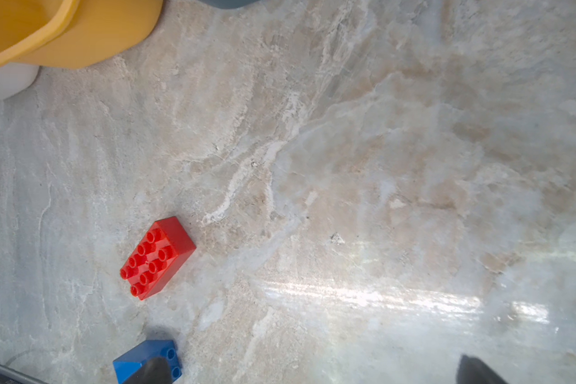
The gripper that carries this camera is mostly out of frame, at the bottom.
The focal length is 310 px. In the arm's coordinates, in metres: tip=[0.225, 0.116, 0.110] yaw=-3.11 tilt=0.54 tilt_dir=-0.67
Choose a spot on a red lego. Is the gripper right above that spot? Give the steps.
Red lego: at (166, 247)
Going straight down, the gripper lands at: (379, 269)
Gap right in the image ~ -0.156 m
Gap up in the image ~ 0.000 m
Image right, in the arm's axes = (cos(yaw), sin(yaw)) = (cos(-3.11), sin(-3.11)) = (-1.000, -0.032)
Image up, in the arm's axes = (-sin(yaw), cos(yaw)) = (0.032, -1.000)
Move = gap right * image right + gap up * image up = -0.156 * (-1.000, -0.032) + 0.000 * (0.032, -1.000) = (0.156, 0.005) m
Goal = tip + move = (0.225, 0.116) + (0.156, 0.005) = (0.381, 0.121) m
Length of the move = sqrt(0.156**2 + 0.005**2) = 0.156 m
Lined up (within 0.02 m)? 0.156 >= 0.02, so no
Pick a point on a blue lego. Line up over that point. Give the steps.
Blue lego: at (144, 349)
Going straight down, the gripper lands at: (379, 269)
Gap right in the image ~ -0.198 m
Gap up in the image ~ -0.091 m
Image right, in the arm's axes = (cos(yaw), sin(yaw)) = (cos(-3.11), sin(-3.11)) = (-1.000, -0.032)
Image up, in the arm's axes = (-sin(yaw), cos(yaw)) = (0.032, -1.000)
Move = gap right * image right + gap up * image up = -0.198 * (-1.000, -0.032) + (-0.091) * (0.032, -1.000) = (0.195, 0.097) m
Goal = tip + move = (0.225, 0.116) + (0.195, 0.097) = (0.420, 0.213) m
Length of the move = sqrt(0.195**2 + 0.097**2) = 0.218 m
Lined up before the move (within 0.02 m)? 0.218 >= 0.02, so no
